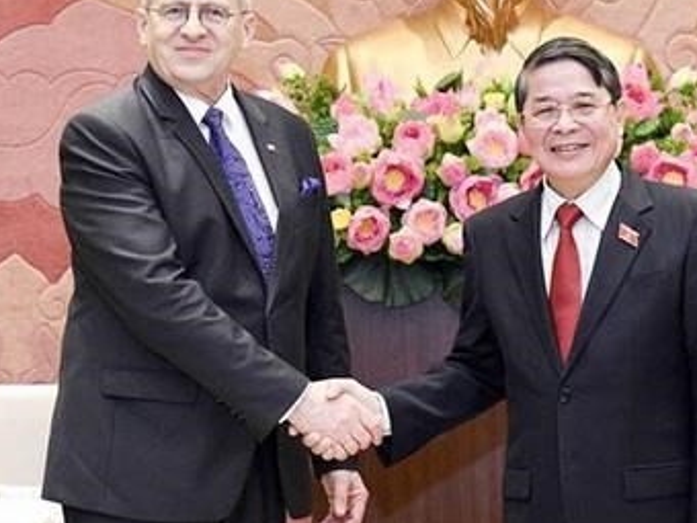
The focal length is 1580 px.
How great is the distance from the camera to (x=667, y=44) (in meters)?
4.19

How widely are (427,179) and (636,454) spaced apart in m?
0.83

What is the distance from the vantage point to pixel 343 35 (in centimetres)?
423

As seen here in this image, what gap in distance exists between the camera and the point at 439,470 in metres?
3.00

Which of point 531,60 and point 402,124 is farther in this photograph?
point 402,124

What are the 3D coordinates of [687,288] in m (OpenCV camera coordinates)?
(0.51, 0.04, 2.34)

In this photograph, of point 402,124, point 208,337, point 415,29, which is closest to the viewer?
point 208,337

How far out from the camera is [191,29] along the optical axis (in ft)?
7.85

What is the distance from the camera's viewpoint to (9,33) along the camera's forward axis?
4.23 metres

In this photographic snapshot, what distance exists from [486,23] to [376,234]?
1.06m

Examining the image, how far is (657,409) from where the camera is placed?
235 cm

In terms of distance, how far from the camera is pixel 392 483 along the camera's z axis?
3004mm

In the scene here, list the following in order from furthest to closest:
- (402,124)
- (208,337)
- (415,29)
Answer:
(415,29)
(402,124)
(208,337)

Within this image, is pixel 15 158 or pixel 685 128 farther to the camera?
pixel 15 158

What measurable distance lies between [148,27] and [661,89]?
1223 millimetres

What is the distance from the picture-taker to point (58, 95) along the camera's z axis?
4.23 metres

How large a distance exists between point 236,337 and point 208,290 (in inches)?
4.2

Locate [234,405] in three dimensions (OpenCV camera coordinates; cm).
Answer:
(-16, 21, 228)

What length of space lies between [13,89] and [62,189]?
1.88 meters

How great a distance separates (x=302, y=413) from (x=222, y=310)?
0.19m

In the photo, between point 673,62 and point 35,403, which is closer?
point 35,403

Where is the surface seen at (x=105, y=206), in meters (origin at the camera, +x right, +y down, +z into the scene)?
(-0.36, -0.08, 2.34)

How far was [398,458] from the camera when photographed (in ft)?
8.66
